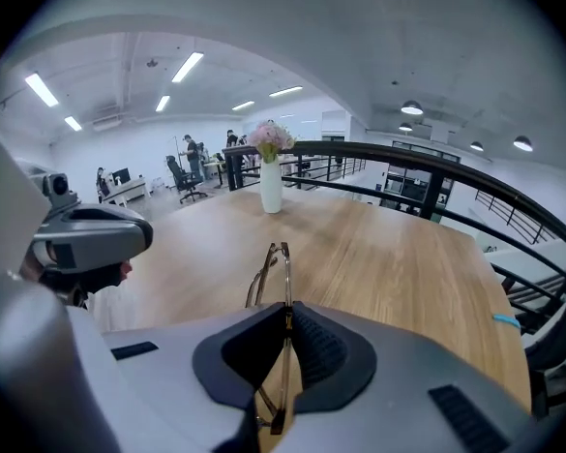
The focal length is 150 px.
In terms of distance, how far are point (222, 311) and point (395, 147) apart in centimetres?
81.4

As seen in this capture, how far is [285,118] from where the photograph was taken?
445.8 cm

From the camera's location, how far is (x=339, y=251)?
32.3 cm

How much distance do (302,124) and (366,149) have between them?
193.24 inches

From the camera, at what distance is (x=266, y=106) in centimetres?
443.4

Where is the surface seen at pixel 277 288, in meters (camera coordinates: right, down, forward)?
(-0.011, 0.108, 0.242)

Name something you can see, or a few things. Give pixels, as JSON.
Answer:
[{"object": "thin brown-rimmed glasses", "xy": [271, 264]}]

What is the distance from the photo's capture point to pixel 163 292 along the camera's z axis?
0.742ft

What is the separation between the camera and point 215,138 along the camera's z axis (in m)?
4.769

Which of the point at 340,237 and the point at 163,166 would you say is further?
the point at 163,166

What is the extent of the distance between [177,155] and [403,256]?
5314 mm

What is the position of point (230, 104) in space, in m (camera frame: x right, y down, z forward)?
(-2.000, -4.588, 4.457)

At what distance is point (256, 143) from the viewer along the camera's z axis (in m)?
0.357

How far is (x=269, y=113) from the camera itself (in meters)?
4.533

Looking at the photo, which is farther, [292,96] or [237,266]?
[292,96]

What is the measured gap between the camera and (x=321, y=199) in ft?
2.048

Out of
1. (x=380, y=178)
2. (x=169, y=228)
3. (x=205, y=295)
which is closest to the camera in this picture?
(x=205, y=295)

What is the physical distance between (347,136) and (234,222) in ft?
15.956
